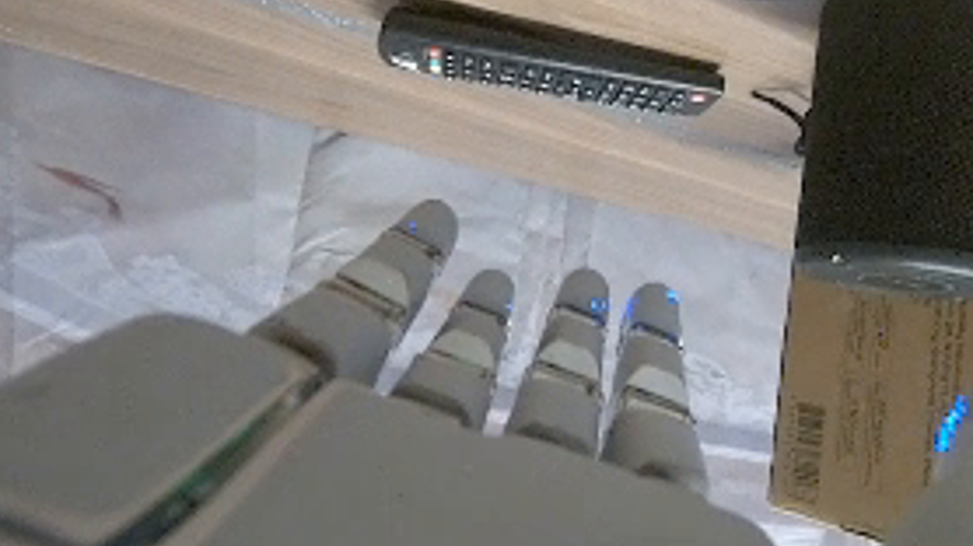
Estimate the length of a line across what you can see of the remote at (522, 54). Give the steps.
Actual size ≈ 16.5 cm
Edge pixels: (384, 31), (722, 88)
Size in pixels = √((722 - 384)² + (88 - 31)²) = 343 px
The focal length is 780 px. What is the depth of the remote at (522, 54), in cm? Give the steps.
Distance from the camera = focal length × actual size / size in pixels = 780 × 16.5 / 343 = 37.5 cm
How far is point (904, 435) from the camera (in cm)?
40.2
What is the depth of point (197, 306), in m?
0.607
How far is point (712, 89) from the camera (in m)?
0.389
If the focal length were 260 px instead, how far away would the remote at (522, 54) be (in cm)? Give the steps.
Distance from the camera = focal length × actual size / size in pixels = 260 × 16.5 / 343 = 12.5 cm
